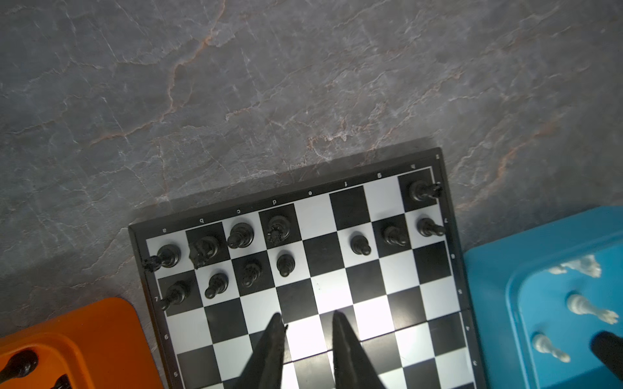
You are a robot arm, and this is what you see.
Query: With the gripper at the image centre, which of its sides is more likely to bump the black pawn at pixel x=429, y=229, left or right?
Result: right
Query: Would the black pawn at pixel x=429, y=229 have to move rightward in the picture to reach its centre?
Result: no
